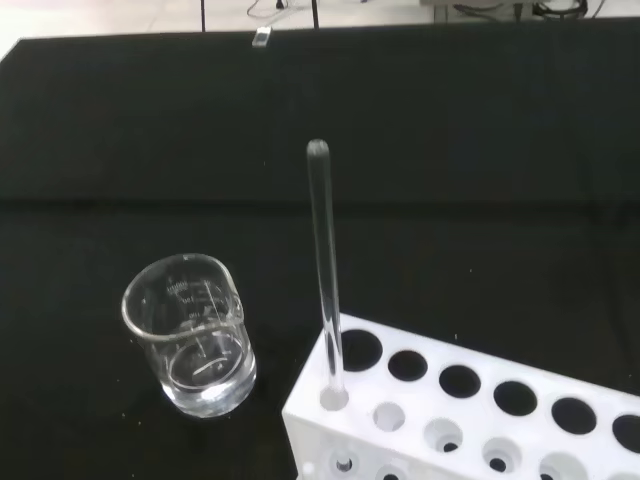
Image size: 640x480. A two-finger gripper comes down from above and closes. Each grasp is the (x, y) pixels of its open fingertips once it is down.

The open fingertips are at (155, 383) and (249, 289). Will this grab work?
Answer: Yes

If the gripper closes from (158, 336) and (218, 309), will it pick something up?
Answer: No

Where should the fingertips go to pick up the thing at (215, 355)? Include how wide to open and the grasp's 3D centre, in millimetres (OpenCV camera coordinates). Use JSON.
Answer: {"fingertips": [[120, 351], [253, 295]], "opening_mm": 89, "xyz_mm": [-85, 52, 390]}

